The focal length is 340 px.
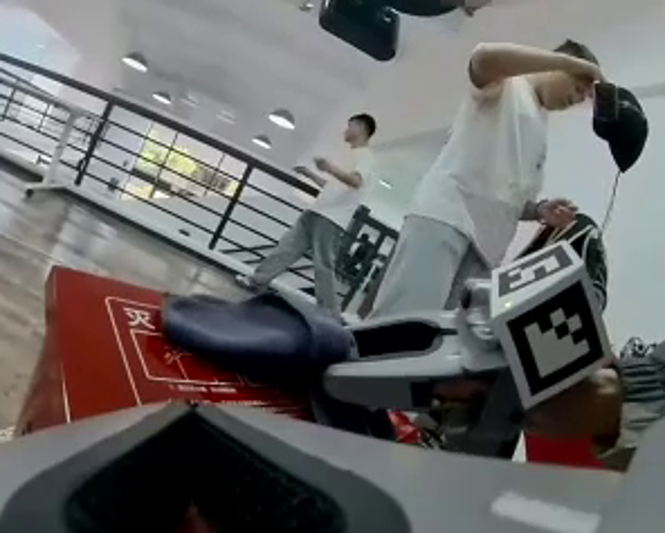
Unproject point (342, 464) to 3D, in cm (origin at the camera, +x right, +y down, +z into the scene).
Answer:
(0.5, 4.7, 7.9)

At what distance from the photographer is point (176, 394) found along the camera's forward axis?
0.600 feet

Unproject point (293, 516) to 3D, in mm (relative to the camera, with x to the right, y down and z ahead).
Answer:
(-5, 58, 72)

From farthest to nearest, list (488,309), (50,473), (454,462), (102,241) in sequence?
(102,241)
(488,309)
(454,462)
(50,473)

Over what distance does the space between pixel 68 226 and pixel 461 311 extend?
2.222 metres

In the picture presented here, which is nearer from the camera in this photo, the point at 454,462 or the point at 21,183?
the point at 454,462

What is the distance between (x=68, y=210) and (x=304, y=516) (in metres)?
2.664

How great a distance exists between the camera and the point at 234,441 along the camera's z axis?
0.284 ft

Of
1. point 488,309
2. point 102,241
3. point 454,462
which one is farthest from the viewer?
point 102,241

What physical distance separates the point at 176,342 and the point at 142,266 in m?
1.907

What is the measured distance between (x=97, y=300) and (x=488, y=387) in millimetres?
290

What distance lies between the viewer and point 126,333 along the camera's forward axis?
0.197 m

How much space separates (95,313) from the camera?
19.2cm

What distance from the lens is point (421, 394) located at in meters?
0.259

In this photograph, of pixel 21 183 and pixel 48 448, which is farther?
pixel 21 183

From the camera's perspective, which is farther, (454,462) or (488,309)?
(488,309)

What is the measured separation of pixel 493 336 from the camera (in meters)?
0.245

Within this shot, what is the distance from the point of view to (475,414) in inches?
10.29

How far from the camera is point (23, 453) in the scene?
5.3cm

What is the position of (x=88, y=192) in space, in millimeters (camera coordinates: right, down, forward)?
(-2044, -647, 2344)

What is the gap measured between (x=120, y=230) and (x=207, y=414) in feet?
8.619

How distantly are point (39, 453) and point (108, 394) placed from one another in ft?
0.339

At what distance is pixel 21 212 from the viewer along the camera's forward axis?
1.388 metres
